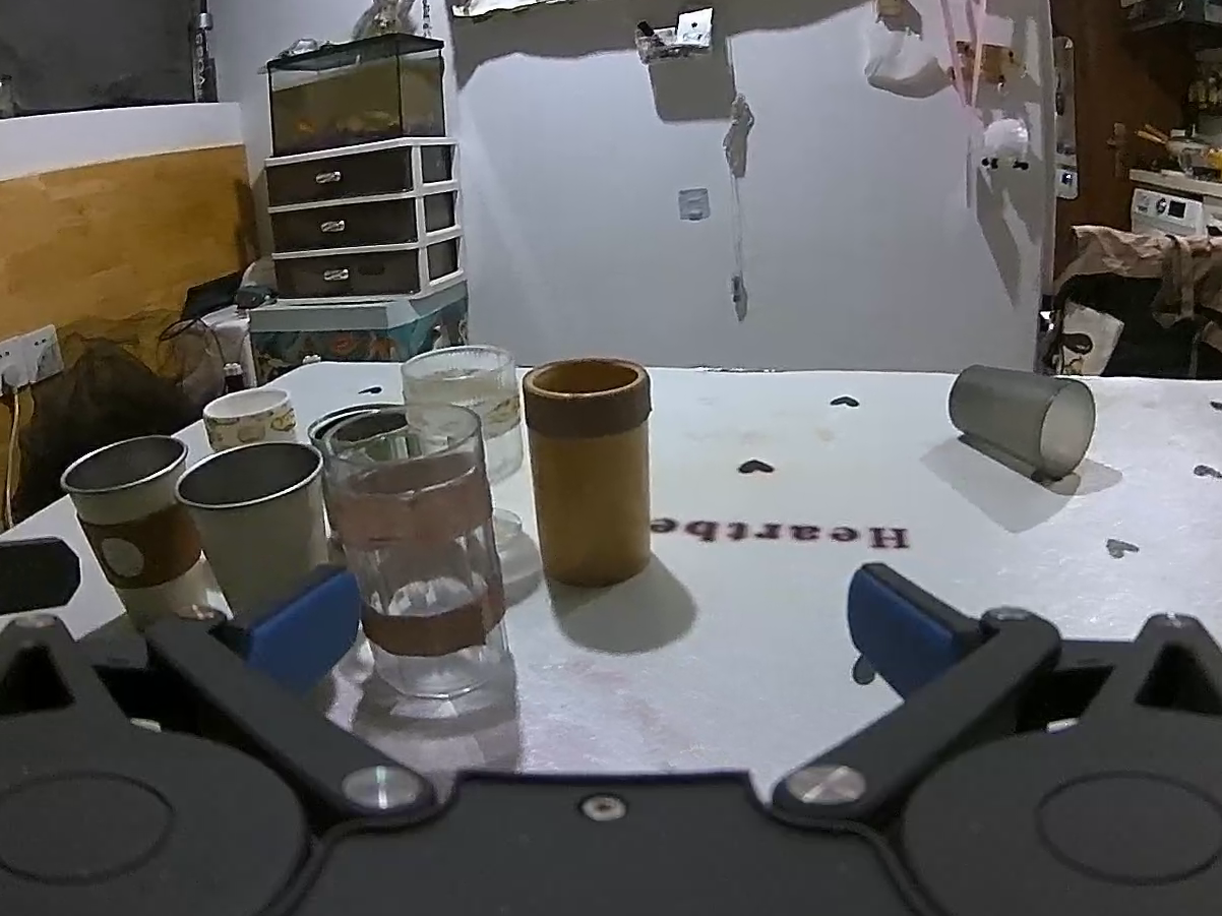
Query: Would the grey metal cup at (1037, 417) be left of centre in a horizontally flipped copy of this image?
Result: Yes.
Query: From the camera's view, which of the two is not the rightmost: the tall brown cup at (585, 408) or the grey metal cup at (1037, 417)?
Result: The tall brown cup.
